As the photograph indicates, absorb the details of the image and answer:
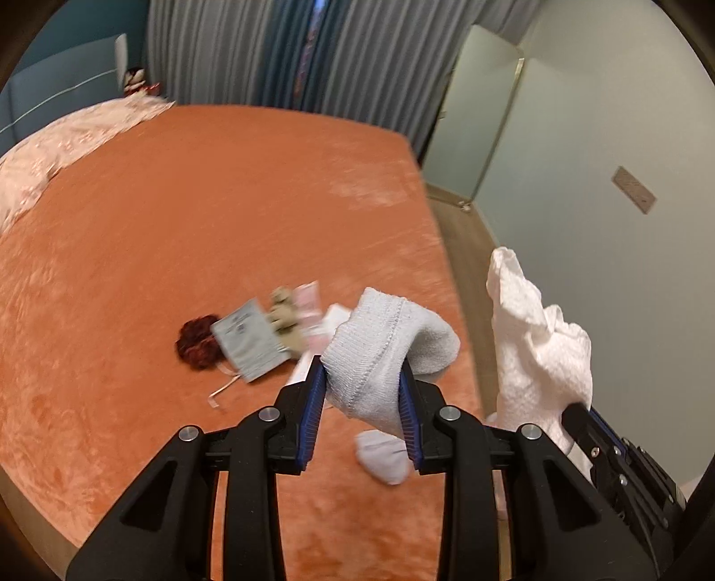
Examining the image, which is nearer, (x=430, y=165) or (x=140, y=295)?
(x=140, y=295)

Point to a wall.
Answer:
(603, 133)

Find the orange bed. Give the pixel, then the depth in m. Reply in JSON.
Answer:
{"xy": [178, 214], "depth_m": 0.513}

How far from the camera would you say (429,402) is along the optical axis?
86mm

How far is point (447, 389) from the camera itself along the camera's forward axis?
0.401m

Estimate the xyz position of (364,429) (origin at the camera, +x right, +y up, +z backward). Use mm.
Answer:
(9, -184, -333)

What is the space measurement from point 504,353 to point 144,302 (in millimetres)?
493

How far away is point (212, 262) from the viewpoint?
0.452 metres

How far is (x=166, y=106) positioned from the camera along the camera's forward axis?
1.044m

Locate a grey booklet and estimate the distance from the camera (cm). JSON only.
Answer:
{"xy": [248, 339], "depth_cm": 34.3}

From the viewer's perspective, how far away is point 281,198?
63.1cm

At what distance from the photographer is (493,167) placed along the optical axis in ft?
5.719

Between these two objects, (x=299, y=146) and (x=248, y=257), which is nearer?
(x=248, y=257)

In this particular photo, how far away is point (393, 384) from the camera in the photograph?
10.8 centimetres

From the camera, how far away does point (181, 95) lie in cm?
137.8

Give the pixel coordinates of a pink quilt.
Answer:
(53, 151)

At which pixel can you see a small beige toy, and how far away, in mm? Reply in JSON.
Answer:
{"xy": [283, 322], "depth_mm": 371}

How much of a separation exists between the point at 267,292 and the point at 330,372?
359mm

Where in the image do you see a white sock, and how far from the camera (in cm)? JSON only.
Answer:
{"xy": [384, 344], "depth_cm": 11.3}

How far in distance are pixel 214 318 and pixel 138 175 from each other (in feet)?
2.107

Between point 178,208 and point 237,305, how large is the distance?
33.6 centimetres

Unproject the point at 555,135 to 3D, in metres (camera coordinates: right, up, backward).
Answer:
(1.128, 0.885, -1.082)

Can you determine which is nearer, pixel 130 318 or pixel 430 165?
pixel 130 318
